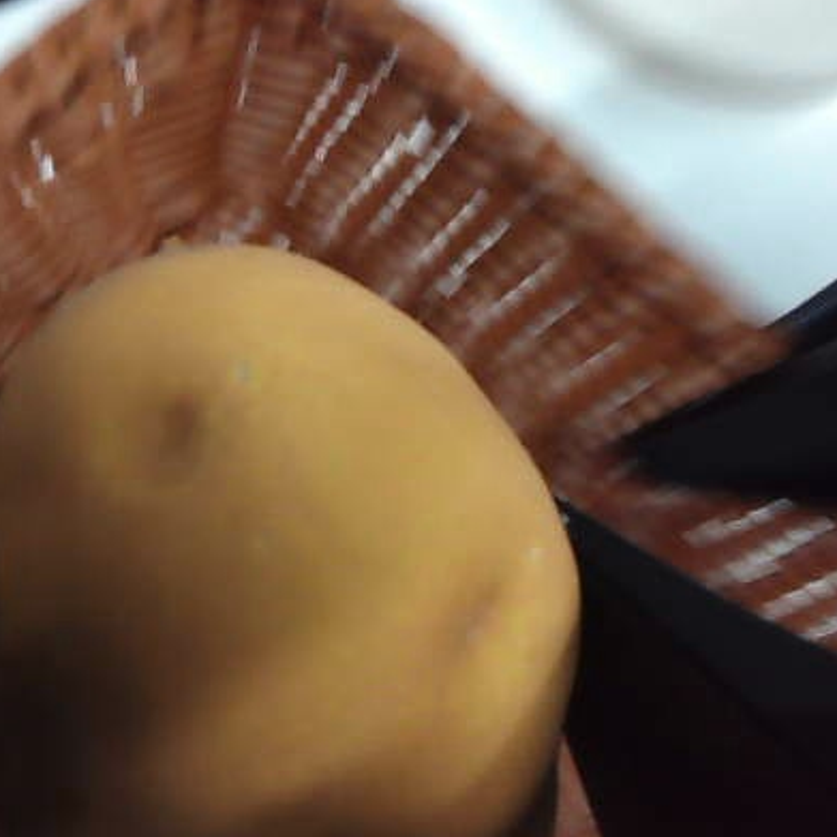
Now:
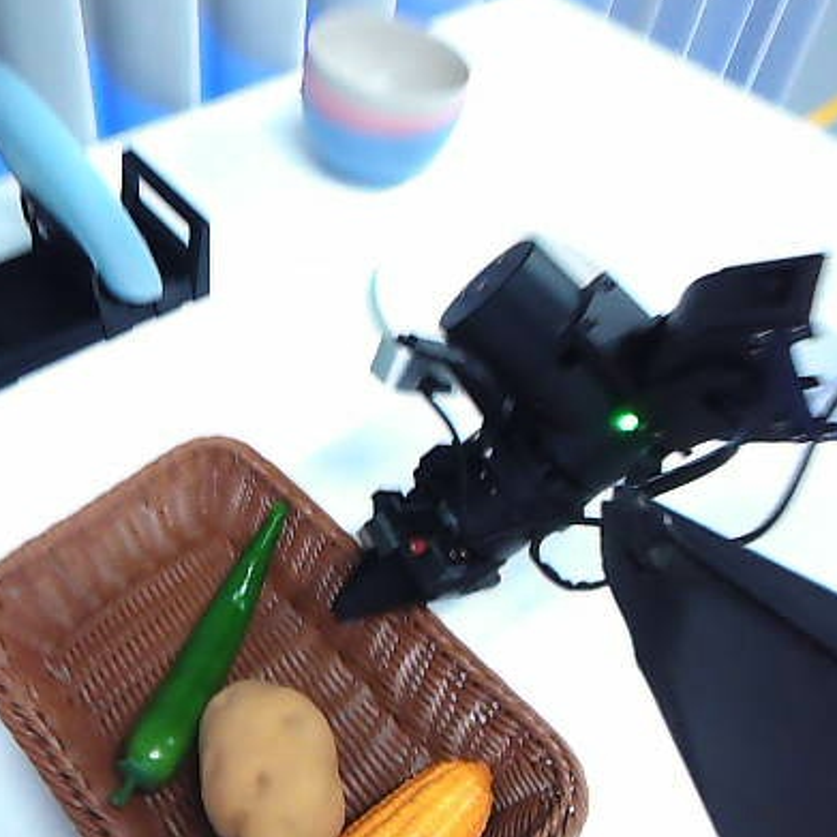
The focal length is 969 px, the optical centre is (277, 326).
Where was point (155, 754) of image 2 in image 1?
hidden
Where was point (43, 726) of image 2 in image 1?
out of view
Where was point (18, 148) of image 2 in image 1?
out of view
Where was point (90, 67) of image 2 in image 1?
out of view
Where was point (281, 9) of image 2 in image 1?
out of view
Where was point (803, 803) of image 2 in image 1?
on the gripper
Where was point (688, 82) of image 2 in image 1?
out of view
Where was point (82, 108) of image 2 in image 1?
out of view
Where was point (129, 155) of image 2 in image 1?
out of view
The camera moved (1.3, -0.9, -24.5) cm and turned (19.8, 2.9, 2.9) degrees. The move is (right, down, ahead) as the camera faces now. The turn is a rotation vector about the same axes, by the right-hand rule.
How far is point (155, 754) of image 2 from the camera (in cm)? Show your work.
In image 1: hidden, so can't triangulate
Depth by eye ≈ 48.3 cm
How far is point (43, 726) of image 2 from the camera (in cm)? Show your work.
In image 1: out of view, so can't triangulate
Depth by eye ≈ 47.4 cm
